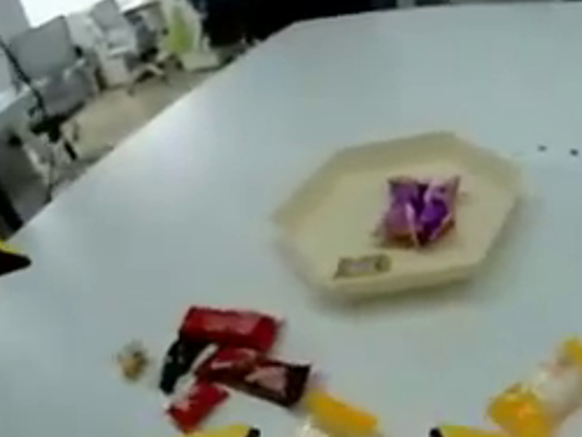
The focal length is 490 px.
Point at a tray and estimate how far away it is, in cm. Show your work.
Position in the image: (329, 217)
Edge pixels: (279, 236), (520, 194)
Size in pixels = √((520 - 279)² + (236 - 194)²) = 245 px
Real size ≈ 21.0 cm
Depth = focal length × real size / size in pixels = 490 × 21.0 / 245 = 42.0 cm
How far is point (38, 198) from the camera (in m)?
2.378
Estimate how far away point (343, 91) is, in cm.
72.4
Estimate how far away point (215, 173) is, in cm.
60.7
